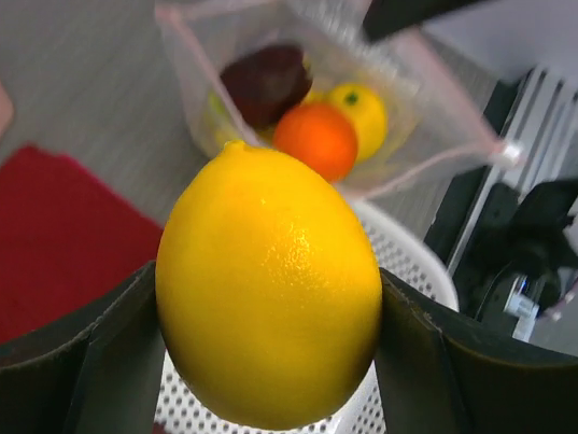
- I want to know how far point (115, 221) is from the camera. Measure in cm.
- ~41.8 cm.
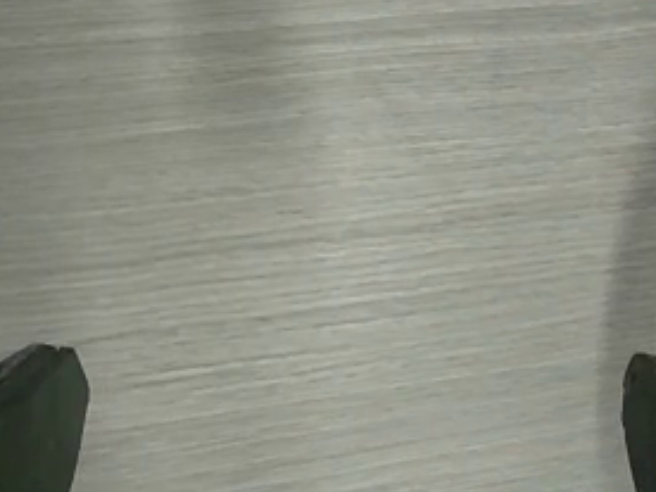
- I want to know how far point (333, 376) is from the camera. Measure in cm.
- ~32.8 cm.
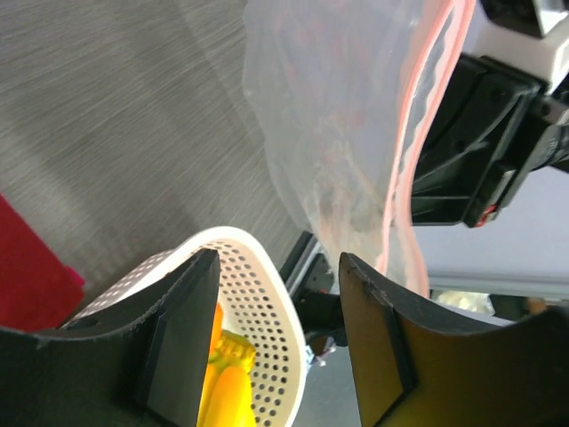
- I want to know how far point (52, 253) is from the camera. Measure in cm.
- ~24.6 cm.
